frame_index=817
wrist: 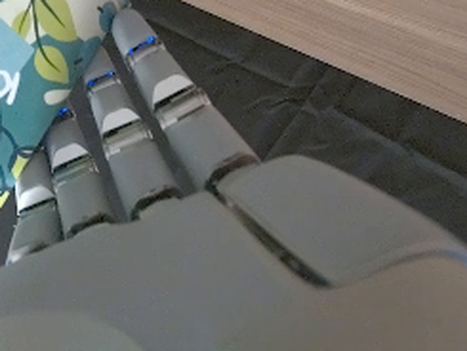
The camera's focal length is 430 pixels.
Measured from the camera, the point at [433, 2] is 40 centimetres away.
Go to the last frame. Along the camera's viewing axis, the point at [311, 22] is 55 centimetres out.
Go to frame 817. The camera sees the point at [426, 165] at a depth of 61 centimetres.
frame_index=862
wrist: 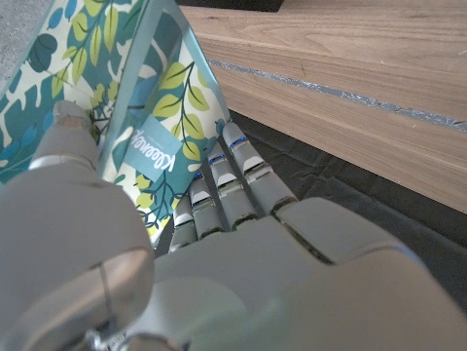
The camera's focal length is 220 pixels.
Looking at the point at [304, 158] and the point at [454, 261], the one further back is the point at [304, 158].
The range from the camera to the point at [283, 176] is 66 centimetres.
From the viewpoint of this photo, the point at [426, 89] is 28 centimetres away.
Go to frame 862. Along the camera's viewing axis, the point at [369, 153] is 49 centimetres out.
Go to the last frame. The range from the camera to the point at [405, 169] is 46 centimetres.
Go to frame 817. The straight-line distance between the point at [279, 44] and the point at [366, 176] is 20 centimetres.
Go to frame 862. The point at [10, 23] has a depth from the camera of 59 centimetres.
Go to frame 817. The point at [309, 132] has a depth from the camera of 64 centimetres.
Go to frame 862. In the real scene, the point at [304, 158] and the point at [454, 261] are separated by 35 centimetres, point to point.
